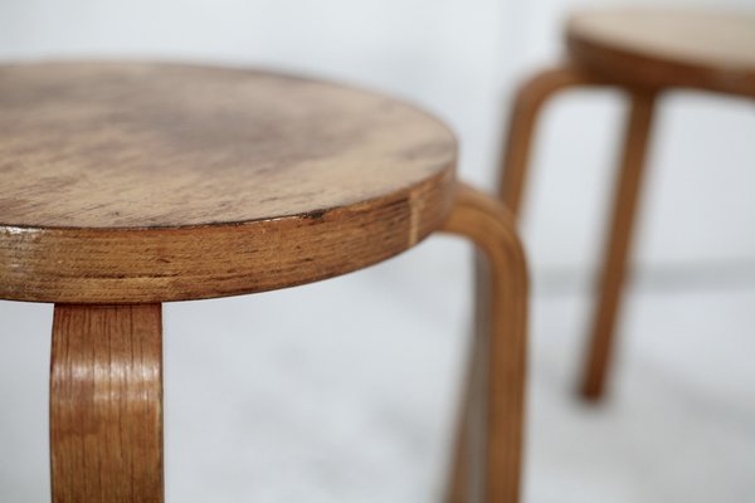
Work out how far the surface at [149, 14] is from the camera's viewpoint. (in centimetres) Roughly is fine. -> About 192 centimetres from the camera.
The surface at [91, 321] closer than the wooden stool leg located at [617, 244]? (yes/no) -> Yes.
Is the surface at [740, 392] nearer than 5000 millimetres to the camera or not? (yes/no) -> Yes.
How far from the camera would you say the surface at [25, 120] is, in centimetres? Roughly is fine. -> Around 120 centimetres.
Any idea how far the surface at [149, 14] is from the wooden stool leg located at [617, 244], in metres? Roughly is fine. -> Straight line: 0.68 metres.
